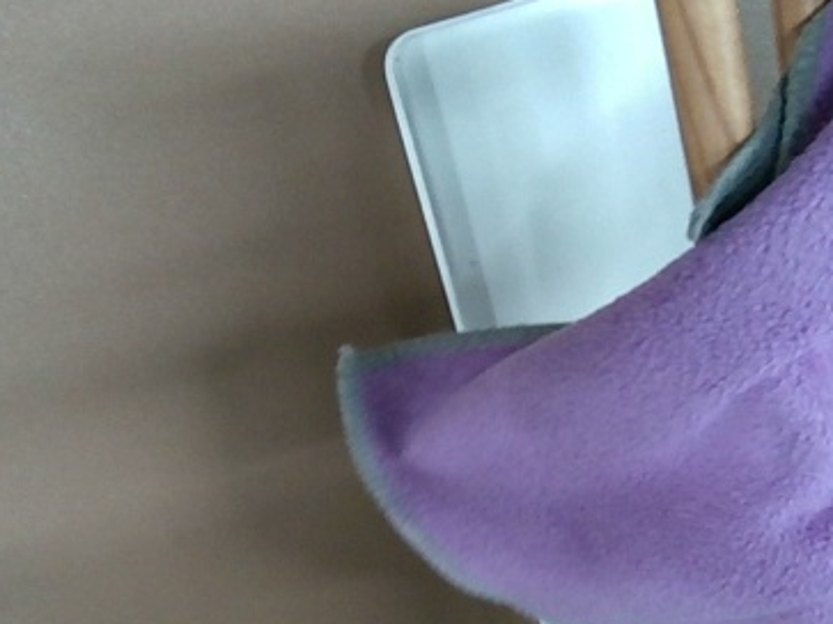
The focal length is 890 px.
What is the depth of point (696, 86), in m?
0.176
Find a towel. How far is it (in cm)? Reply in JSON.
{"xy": [749, 437], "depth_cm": 19.5}
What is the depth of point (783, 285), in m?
0.175
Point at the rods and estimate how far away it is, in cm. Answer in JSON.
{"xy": [705, 24], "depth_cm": 17.0}
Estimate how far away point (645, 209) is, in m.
0.311
